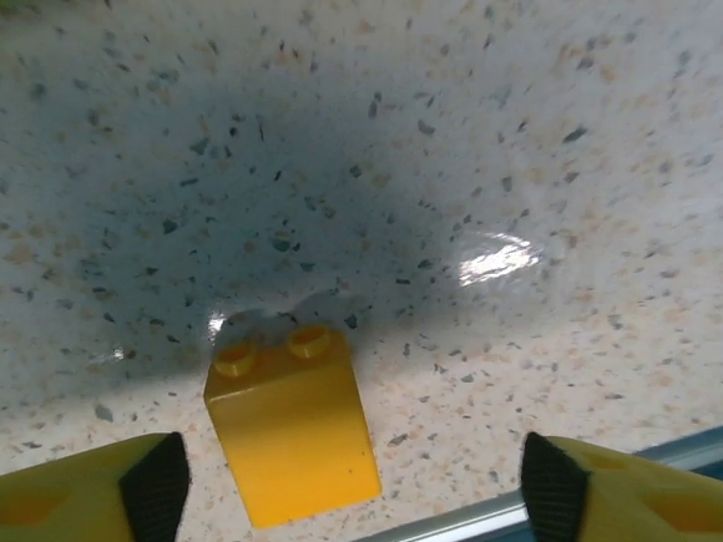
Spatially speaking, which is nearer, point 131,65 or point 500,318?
point 131,65

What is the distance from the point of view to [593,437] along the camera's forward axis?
140mm

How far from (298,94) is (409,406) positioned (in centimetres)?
8.0

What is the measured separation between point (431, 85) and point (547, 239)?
0.045m

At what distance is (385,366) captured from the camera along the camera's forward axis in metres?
0.119

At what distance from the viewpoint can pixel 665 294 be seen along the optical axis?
0.126 meters

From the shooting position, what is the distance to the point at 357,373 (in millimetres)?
119

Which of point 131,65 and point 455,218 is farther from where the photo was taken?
point 455,218

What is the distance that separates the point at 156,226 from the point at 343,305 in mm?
44

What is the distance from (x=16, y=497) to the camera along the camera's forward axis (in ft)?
0.218

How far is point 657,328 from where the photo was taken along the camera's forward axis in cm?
13.0

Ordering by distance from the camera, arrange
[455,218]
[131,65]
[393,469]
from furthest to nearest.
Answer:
[393,469] > [455,218] > [131,65]

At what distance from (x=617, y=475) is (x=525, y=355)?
55 mm

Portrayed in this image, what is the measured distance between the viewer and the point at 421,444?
130 millimetres

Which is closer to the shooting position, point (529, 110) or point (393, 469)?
point (529, 110)

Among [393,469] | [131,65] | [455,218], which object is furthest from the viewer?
[393,469]

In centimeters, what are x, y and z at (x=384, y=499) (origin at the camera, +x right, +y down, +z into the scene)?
(0.6, 6.4, 13.4)

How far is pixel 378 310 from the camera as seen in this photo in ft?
0.373

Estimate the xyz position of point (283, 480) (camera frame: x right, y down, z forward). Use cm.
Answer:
(-1.8, 4.7, 10.7)

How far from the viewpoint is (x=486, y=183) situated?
10.8 cm

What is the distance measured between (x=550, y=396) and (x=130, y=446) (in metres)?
0.104

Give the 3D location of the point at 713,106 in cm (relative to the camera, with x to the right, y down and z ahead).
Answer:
(7.9, -3.7, 11.1)

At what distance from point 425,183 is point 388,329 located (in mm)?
35
